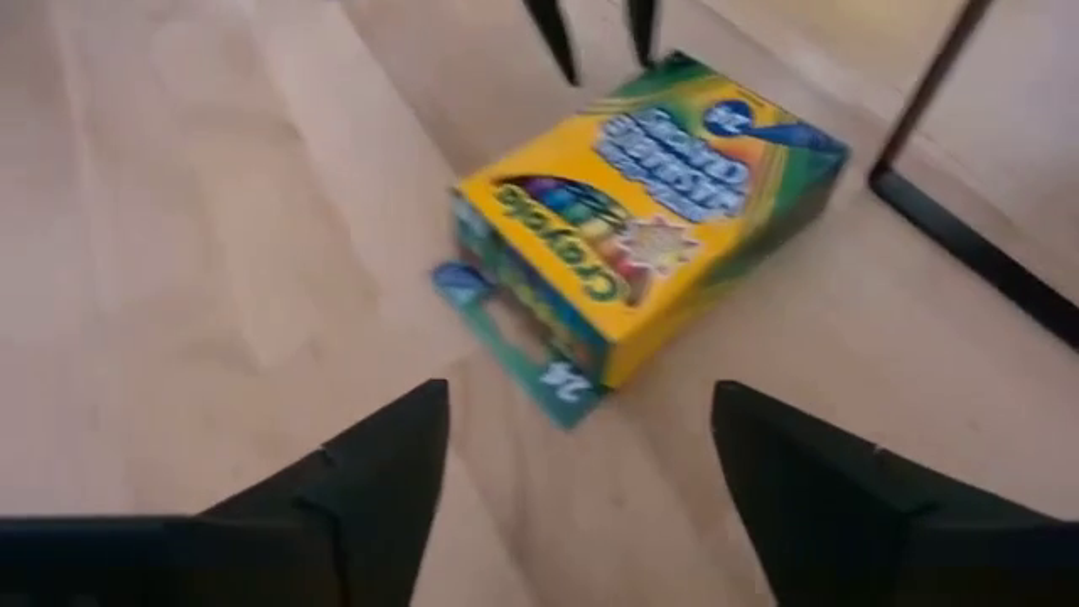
The green-and-yellow crayon box is approximately 11 cm in width.
Relative to the camera, the green-and-yellow crayon box sits at a depth of 17 cm.
